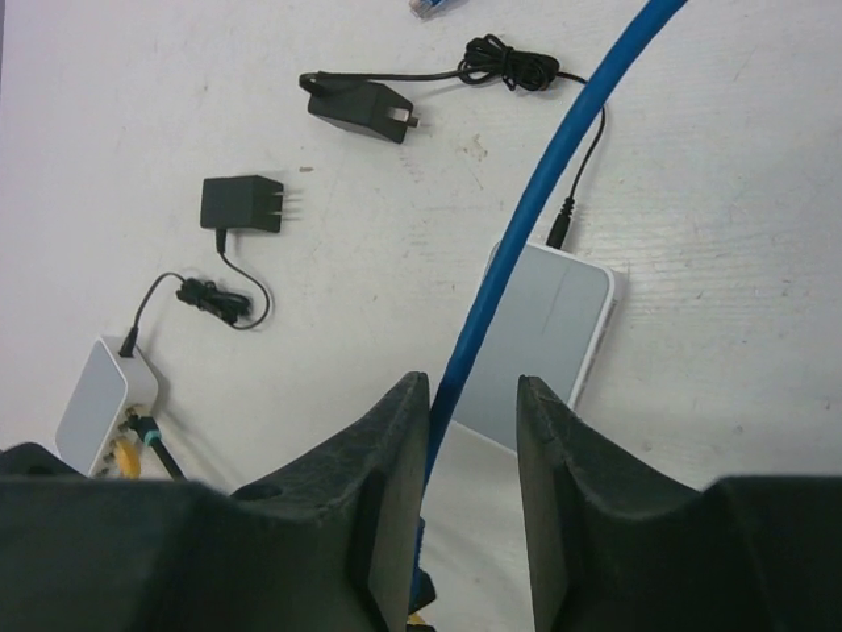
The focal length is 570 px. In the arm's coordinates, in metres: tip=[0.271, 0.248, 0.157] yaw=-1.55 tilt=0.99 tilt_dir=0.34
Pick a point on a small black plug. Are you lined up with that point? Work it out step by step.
Small black plug: pixel (362, 105)
Spot straight below the gripper: (608, 364)
Error right in the image ≈ -0.129 m
Error up in the image ≈ 0.144 m
Image right, in the arm's axes = (cos(yaw), sin(yaw)) = (cos(-1.55), sin(-1.55)) = (0.021, -1.000)
Image up, in the arm's axes = (-sin(yaw), cos(yaw)) = (1.000, 0.021)
Move = error right × image right + error up × image up = -0.129 × (0.021, -1.000) + 0.144 × (1.000, 0.021) = (0.141, 0.132) m
Goal = tip + move = (0.271, 0.248) + (0.141, 0.132) = (0.412, 0.380) m
Length of the move = √(0.141² + 0.132²) = 0.193 m
Lined up (within 0.02 m)? 0.193 ≥ 0.02, so no
